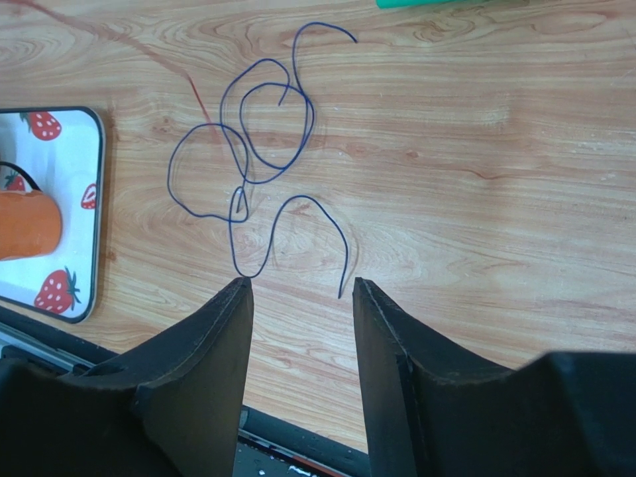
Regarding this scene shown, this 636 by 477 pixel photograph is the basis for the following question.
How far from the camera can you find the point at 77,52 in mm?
525

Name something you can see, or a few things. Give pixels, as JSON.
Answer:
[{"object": "dark blue cable", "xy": [264, 149]}]

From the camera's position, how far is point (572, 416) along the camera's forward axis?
1.27 inches

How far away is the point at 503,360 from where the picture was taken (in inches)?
12.87

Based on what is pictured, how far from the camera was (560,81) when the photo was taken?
1.005ft

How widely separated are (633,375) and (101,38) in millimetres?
608

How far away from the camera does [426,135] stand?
1.137 ft

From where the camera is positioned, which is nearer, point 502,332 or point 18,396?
point 18,396

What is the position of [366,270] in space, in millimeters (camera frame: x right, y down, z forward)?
(41, 28, 371)

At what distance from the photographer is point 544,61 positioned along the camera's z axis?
0.31m

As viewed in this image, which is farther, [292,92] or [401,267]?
[292,92]

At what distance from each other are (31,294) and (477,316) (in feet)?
1.86

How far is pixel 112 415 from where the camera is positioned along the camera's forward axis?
48mm

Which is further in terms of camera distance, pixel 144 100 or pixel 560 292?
pixel 144 100

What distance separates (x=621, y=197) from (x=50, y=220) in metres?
0.59

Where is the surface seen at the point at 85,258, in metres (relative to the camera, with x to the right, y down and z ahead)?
(-0.290, 0.025, 0.521)

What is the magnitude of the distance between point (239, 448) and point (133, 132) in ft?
1.20

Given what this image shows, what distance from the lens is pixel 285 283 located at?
0.41 m
